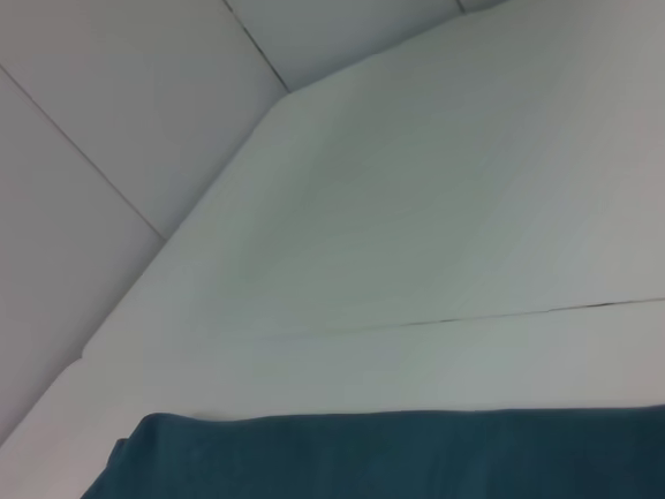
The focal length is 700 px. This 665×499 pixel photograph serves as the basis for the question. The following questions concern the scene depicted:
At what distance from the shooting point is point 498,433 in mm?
394

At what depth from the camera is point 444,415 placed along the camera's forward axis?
42.9 centimetres

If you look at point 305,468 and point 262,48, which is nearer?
point 305,468

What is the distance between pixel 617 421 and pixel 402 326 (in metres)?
0.197

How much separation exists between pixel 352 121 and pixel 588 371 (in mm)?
612

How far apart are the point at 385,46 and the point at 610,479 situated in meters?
0.872

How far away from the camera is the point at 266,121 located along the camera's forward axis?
1.201 meters

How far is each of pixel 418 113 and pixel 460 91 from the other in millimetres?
54

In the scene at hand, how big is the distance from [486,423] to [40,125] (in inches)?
30.25

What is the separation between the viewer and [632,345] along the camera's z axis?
1.271ft

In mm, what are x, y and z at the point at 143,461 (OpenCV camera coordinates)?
(-156, 175, 578)

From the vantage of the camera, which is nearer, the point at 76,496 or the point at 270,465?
the point at 270,465

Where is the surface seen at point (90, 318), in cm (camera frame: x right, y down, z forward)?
(-33.3, 9.6, 96.7)

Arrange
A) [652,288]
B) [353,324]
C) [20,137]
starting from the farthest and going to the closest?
1. [20,137]
2. [353,324]
3. [652,288]

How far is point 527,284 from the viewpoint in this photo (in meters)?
0.478

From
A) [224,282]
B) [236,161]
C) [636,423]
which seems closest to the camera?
[636,423]

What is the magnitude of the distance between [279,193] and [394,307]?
0.390 metres

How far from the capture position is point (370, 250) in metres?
0.646

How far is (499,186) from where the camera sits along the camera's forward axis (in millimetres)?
593

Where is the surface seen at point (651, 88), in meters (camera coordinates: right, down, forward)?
(0.257, -0.130, 0.569)

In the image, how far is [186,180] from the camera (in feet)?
3.617

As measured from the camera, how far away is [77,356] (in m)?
0.944

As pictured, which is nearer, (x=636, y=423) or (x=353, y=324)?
(x=636, y=423)
